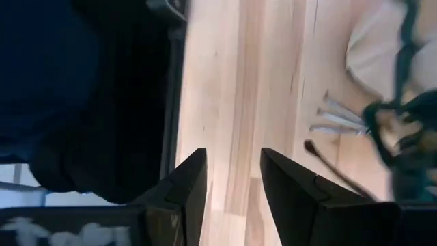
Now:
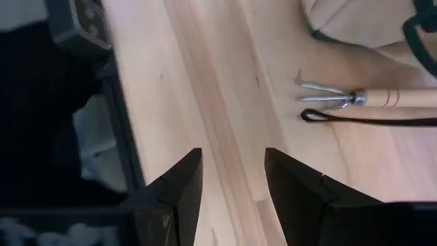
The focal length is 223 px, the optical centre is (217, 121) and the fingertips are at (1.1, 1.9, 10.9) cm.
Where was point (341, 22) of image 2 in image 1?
[369, 71]
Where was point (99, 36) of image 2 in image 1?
[180, 8]
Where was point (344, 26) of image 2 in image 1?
[371, 75]
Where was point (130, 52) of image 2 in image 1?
[199, 28]
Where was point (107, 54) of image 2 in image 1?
[181, 20]
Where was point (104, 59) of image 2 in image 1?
[178, 24]
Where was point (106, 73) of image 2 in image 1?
[176, 37]
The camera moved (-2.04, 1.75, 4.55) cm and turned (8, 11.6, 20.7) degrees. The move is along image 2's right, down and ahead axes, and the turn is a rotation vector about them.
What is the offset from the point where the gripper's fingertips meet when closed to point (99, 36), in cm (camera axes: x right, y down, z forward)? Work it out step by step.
In image 1: (180, 8)
Lens distortion: small
With the camera's turn undone = (180, 8) rotated by (-8, -11.6, -20.7) degrees = (102, 66)
Disparity in y = 66 - 36 = 30 px
Pixels from centre = 66 - 121 = -55 px
Depth = (focal length * move down - pixels from centre * move ahead) / disparity = (223 * 1.75 - (-55) * 4.55) / 30 = (390.25 - (-250.25)) / 30 = 640.5 / 30 = 21.4 cm
Right of the camera ~ -11.6 cm
Down from the camera ~ -8.2 cm
From the fingertips = (right, down, depth) - fingertips = (-11.6, -8.2, 21.4) - (1.1, 1.9, 10.9) = (-12.7, -10.1, 10.5) cm
Between the fingers? no
